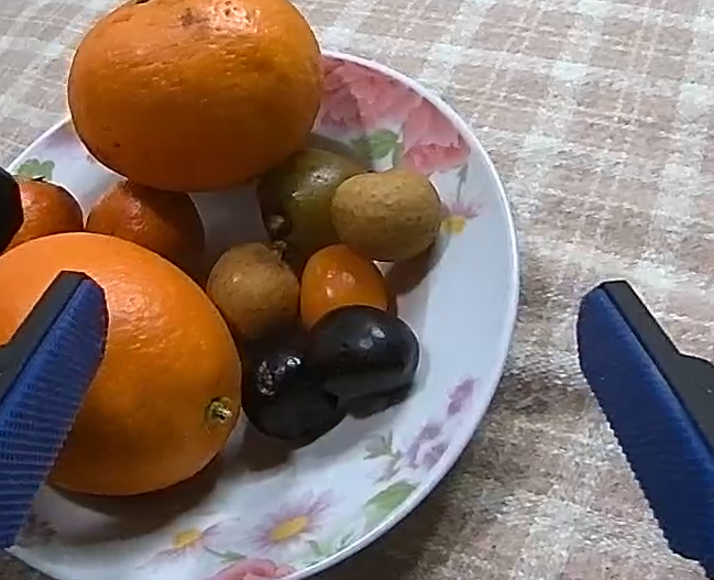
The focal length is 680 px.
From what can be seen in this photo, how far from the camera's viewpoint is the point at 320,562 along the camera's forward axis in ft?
0.440

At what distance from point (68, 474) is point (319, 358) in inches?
2.58

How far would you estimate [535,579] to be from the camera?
0.152 m

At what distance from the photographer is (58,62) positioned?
30.1cm

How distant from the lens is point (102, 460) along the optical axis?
0.142 m

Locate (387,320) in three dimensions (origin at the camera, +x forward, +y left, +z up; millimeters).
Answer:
(158, -7, -7)

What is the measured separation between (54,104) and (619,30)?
251mm

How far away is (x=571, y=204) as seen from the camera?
20.3 cm

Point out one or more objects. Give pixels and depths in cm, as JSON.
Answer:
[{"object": "kumquat", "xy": [341, 284], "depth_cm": 17.6}, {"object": "white floral plate", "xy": [443, 444], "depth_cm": 14.4}]

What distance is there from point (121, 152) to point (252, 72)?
0.136 ft

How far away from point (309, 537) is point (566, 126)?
15.6 centimetres

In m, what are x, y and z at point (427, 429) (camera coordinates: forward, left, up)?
(0.150, -0.016, -0.032)

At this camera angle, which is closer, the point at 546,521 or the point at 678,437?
the point at 678,437

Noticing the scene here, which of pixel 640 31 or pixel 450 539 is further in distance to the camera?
pixel 640 31

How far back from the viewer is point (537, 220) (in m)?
0.203

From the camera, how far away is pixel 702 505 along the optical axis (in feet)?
0.245

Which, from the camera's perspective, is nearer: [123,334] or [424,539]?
[123,334]

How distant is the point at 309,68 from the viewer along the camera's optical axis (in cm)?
17.4
